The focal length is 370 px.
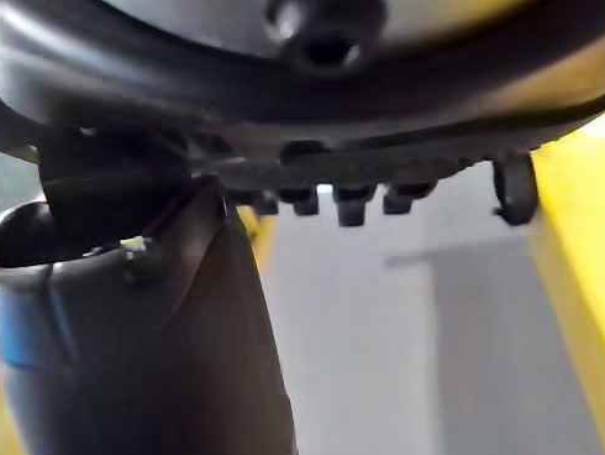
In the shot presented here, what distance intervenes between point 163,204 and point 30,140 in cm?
2.9

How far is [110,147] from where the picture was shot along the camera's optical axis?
6.5 centimetres

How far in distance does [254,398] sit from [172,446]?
0.058ft

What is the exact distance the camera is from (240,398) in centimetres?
6.9

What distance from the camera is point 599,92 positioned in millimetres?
63

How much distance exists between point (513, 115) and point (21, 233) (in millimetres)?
88

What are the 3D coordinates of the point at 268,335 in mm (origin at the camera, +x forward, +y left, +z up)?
(83, 8, -25)

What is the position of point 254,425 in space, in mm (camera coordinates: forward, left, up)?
(72, 9, -39)

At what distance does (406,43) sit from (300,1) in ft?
0.057

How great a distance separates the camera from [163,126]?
6.3 centimetres

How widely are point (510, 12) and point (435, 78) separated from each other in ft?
0.045

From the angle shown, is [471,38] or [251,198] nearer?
[471,38]

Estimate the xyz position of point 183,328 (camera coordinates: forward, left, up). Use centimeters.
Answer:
(6.0, 2.0, -1.7)

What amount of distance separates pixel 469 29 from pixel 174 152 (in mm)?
52

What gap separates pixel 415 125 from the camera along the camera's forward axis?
0.061 metres

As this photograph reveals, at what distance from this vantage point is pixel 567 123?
0.066 meters

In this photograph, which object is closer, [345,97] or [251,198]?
[345,97]

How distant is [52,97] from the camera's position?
0.199 ft

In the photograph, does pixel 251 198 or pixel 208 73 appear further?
pixel 251 198

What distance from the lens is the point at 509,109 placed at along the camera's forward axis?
0.061 meters

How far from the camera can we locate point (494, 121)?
6.3cm
